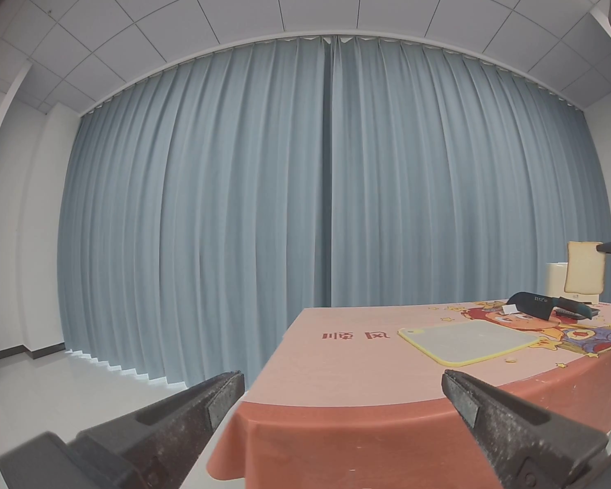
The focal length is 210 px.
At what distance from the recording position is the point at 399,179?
1234mm

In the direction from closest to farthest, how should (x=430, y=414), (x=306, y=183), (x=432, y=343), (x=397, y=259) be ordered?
(x=430, y=414) < (x=432, y=343) < (x=397, y=259) < (x=306, y=183)

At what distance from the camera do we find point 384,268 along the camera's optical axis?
1.22m

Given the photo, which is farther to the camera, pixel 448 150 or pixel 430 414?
pixel 448 150

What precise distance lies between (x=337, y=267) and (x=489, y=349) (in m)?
0.95

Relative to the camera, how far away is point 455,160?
121.9cm

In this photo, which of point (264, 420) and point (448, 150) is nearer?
point (264, 420)

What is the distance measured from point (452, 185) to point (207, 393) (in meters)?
1.56

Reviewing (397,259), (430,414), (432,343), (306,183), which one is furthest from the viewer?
(306,183)

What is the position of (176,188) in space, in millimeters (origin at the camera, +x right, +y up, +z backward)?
(-919, 412, -1433)

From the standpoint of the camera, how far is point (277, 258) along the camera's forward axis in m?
1.27

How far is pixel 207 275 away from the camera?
134.6 cm

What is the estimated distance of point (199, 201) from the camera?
1392 millimetres

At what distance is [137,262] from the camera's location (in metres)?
1.43

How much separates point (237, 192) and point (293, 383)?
4.262ft

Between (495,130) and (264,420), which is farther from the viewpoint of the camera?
(495,130)

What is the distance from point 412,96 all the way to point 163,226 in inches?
79.27

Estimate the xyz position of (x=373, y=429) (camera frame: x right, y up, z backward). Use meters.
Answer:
(0.061, -0.175, -0.152)

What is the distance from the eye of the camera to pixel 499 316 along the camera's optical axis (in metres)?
0.43

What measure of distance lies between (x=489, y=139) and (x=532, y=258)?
0.96 metres

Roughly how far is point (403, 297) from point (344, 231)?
1.752 feet

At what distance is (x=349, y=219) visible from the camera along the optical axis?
4.150 feet

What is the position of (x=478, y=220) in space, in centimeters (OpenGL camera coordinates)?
(111.4, 18.9, -113.4)
